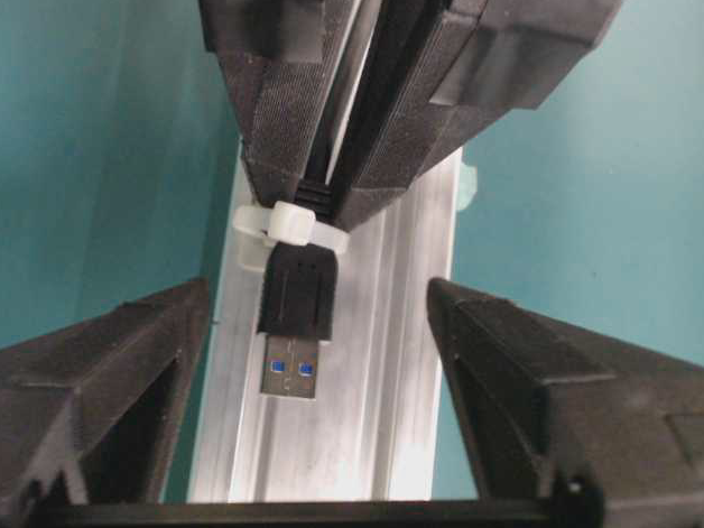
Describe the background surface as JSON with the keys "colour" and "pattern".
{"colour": "teal", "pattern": "plain"}
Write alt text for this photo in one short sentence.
Black ridged gripper fingers hold a USB plug with a white tie around it, above a silver metal rail.
Now find how far the point at (378, 470) is from the rail at pixel (363, 366). I need it in cm. Number only.
2.6
For this photo, is the rail at pixel (363, 366) or the point at (549, 149) closer to the camera?
rail at pixel (363, 366)
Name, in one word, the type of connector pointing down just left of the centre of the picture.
USB
The point at (665, 503) and the point at (668, 166): which one is nearer to the camera?
point at (665, 503)
